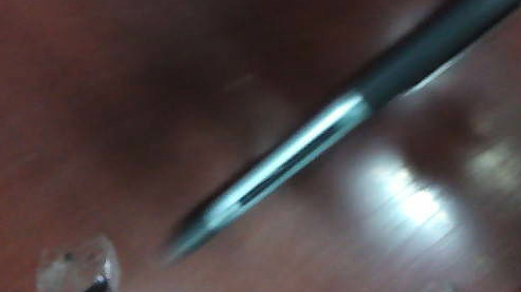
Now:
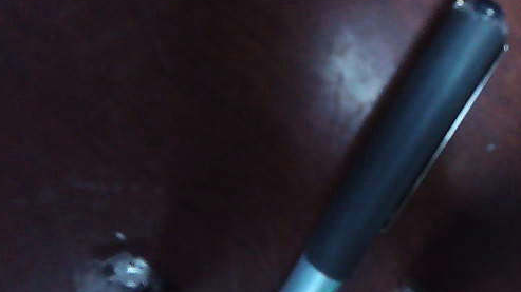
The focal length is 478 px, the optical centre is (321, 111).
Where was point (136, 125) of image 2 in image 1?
[259, 4]
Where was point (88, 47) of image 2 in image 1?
out of view
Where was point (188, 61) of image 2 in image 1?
out of view
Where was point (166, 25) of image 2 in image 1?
out of view
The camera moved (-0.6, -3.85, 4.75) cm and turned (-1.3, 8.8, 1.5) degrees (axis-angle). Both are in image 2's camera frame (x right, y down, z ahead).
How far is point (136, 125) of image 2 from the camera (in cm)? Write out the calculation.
Same point in image 1: (259, 4)
Lens distortion: small
Corrected for the turn = (259, 4) rotated by (1.3, -8.8, -1.5) degrees = (179, -9)
Shift in y = -9 - 125 = -134 px
Pixels from centre = -9 - 111 = -120 px
Depth = (focal length · move down - pixels from centre · move ahead) / shift = (478 · (-3.85) - (-120) · 4.75) / (-134) = (-1840.3 - (-570)) / (-134) = -1270.3 / (-134) = 9.5 cm
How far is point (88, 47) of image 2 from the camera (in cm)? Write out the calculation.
Same point in image 1: out of view, so can't triangulate
Depth by eye ≈ 9.1 cm
